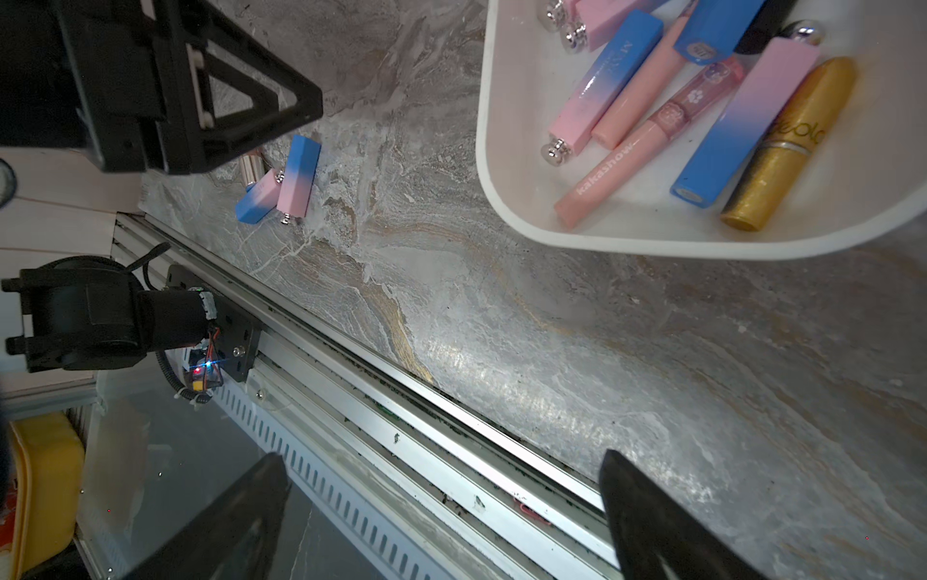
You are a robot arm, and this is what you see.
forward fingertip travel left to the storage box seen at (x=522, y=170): 0.158 meters
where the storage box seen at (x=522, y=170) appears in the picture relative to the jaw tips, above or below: above
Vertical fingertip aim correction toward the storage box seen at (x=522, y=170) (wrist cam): up
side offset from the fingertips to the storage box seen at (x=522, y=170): right: 0.047 meters
